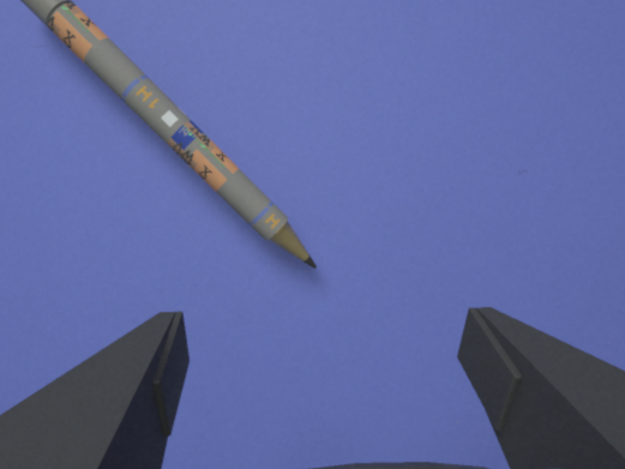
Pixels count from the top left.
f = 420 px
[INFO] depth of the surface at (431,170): 15.5 cm.
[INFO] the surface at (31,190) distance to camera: 14.8 cm.
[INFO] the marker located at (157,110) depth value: 13.3 cm.
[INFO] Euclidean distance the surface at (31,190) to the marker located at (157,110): 6.0 cm.
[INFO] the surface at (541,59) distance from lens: 14.8 cm.
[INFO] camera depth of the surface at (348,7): 14.0 cm.
